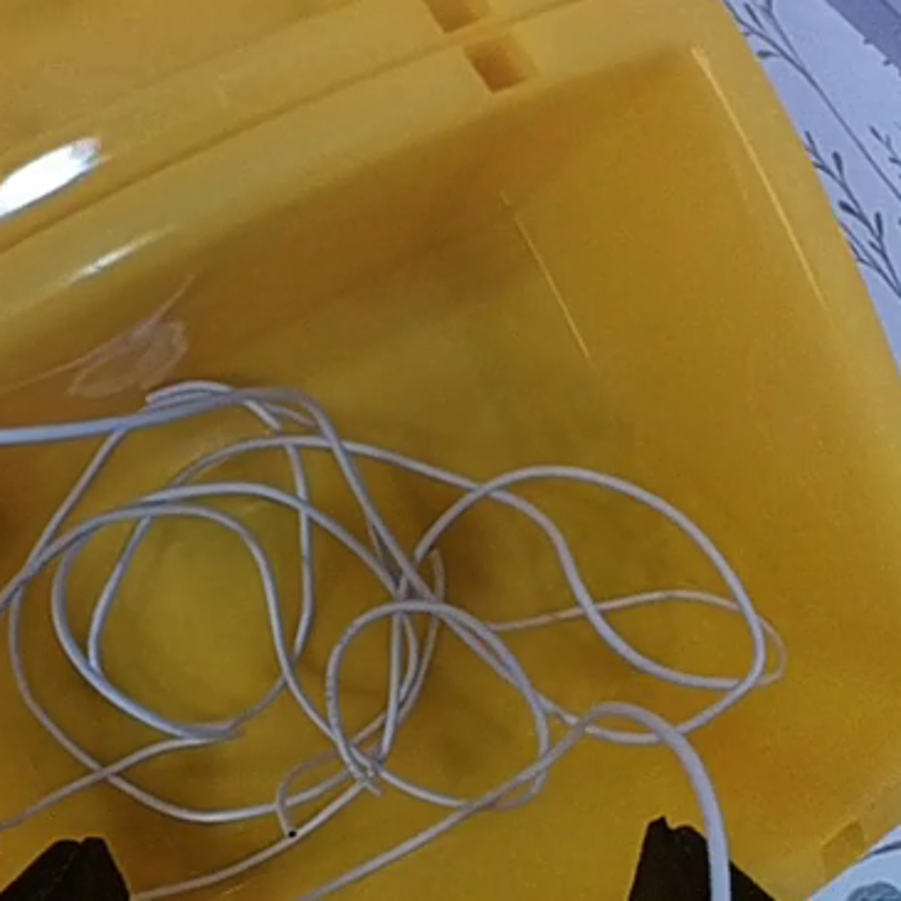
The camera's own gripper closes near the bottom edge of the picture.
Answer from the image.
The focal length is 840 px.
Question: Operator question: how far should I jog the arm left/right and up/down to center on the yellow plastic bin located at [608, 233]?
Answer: 4.1 cm right / 6.3 cm up.

